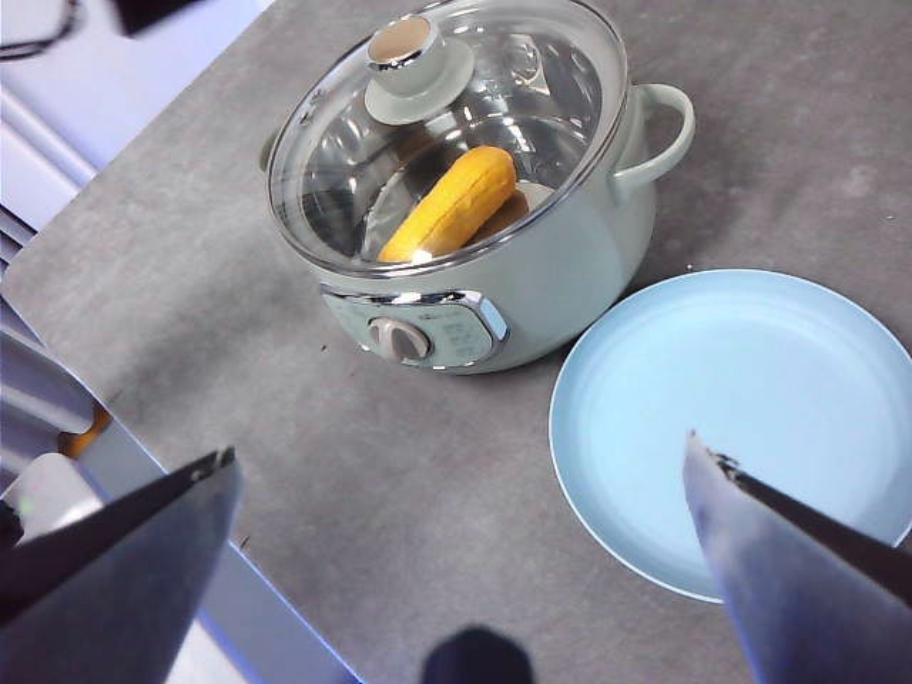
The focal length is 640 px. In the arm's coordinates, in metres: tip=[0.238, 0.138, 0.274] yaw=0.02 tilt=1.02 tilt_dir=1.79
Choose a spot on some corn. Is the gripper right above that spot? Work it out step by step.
Corn: pixel (479, 181)
Going straight down, the gripper lands at: (609, 671)
Gap right in the image: about -0.042 m
Gap up in the image: about 0.288 m
Image right, in the arm's axes = (cos(yaw), sin(yaw)) = (cos(0.02), sin(0.02)) = (1.000, 0.020)
Image up, in the arm's axes = (-sin(yaw), cos(yaw)) = (-0.020, 1.000)
Move = gap right * image right + gap up * image up = -0.042 * (1.000, 0.020) + 0.288 * (-0.020, 1.000) = (-0.048, 0.287) m
Goal = tip + move = (0.238, 0.138) + (-0.048, 0.287) = (0.190, 0.425) m
Distance to move = sqrt((-0.048)^2 + 0.287^2) = 0.291 m
Lined up (within 0.02 m)? 0.291 >= 0.02, so no
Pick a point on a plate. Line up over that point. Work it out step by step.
Plate: pixel (764, 362)
Going straight down, the gripper lands at: (609, 671)
Gap right in the image: about 0.114 m
Gap up in the image: about 0.163 m
Image right, in the arm's axes = (cos(yaw), sin(yaw)) = (cos(0.02), sin(0.02)) = (1.000, 0.020)
Image up, in the arm's axes = (-sin(yaw), cos(yaw)) = (-0.020, 1.000)
Move = gap right * image right + gap up * image up = 0.114 * (1.000, 0.020) + 0.163 * (-0.020, 1.000) = (0.111, 0.165) m
Goal = tip + move = (0.238, 0.138) + (0.111, 0.165) = (0.349, 0.303) m
Distance to move = sqrt(0.111^2 + 0.165^2) = 0.199 m
Lined up to begin with (within 0.02 m)? 0.199 >= 0.02, so no
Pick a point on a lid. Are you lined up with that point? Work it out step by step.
Lid: pixel (523, 77)
Going straight down, the gripper lands at: (609, 671)
Gap right in the image: about -0.005 m
Gap up in the image: about 0.365 m
Image right, in the arm's axes = (cos(yaw), sin(yaw)) = (cos(0.02), sin(0.02)) = (1.000, 0.020)
Image up, in the arm's axes = (-sin(yaw), cos(yaw)) = (-0.020, 1.000)
Move = gap right * image right + gap up * image up = -0.005 * (1.000, 0.020) + 0.365 * (-0.020, 1.000) = (-0.012, 0.365) m
Goal = tip + move = (0.238, 0.138) + (-0.012, 0.365) = (0.226, 0.503) m
Distance to move = sqrt((-0.012)^2 + 0.365^2) = 0.365 m
Lined up (within 0.02 m)? 0.365 >= 0.02, so no
